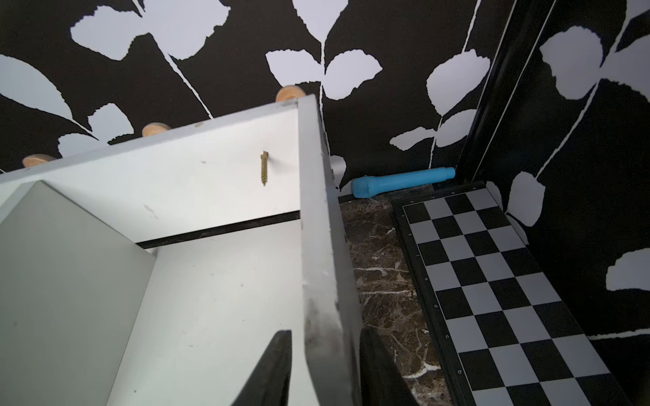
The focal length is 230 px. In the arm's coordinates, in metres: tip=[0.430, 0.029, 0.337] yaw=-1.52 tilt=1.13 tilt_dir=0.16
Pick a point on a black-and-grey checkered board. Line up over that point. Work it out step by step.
Black-and-grey checkered board: at (493, 281)
Spot straight below the gripper: (323, 339)
Error right in the image ≈ 0.199 m
Error up in the image ≈ 0.116 m
Image right, in the arm's axes = (cos(yaw), sin(yaw)) = (cos(-1.52), sin(-1.52)) = (0.051, -0.999)
Image up, in the arm's axes = (-sin(yaw), cos(yaw)) = (0.999, 0.051)
Move = error right × image right + error up × image up = 0.199 × (0.051, -0.999) + 0.116 × (0.999, 0.051) = (0.126, -0.193) m
New position = tip + move = (0.430, 0.029) + (0.126, -0.193) = (0.556, -0.164) m
Distance to move = √(0.126² + (-0.193)²) = 0.230 m
Lined up to begin with (within 0.02 m)? 0.230 ≥ 0.02, so no
